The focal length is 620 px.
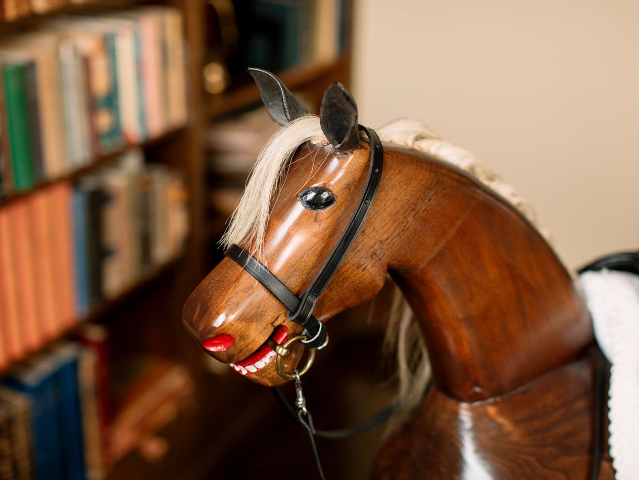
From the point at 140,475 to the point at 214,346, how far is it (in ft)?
3.75

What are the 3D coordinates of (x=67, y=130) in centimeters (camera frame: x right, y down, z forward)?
(-51, -22, 124)

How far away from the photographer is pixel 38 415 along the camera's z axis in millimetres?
1320

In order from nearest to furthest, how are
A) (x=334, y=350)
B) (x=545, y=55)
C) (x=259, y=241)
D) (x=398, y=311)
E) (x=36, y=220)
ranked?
(x=259, y=241)
(x=398, y=311)
(x=36, y=220)
(x=545, y=55)
(x=334, y=350)

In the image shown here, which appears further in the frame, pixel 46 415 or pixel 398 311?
pixel 46 415

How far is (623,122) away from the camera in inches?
72.1

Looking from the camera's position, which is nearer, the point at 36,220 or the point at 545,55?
the point at 36,220

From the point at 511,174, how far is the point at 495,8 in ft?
1.73

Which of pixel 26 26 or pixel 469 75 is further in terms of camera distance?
pixel 469 75

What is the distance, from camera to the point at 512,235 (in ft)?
2.61

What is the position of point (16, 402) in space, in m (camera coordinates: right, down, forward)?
(-0.61, 0.33, 1.26)

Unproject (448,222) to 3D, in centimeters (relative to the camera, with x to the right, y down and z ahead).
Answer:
(16, -2, 74)

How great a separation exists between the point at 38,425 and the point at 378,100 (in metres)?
1.50

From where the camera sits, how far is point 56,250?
1284 mm

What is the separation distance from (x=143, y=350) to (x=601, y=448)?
136 cm

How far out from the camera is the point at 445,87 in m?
2.06

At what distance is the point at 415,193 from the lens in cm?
71

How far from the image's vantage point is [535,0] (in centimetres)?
185

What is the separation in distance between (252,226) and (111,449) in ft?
3.74

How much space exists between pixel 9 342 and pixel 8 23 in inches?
23.8

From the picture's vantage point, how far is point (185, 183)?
1.62m

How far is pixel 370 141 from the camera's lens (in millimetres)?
670

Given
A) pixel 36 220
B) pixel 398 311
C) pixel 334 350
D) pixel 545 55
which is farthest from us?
pixel 334 350
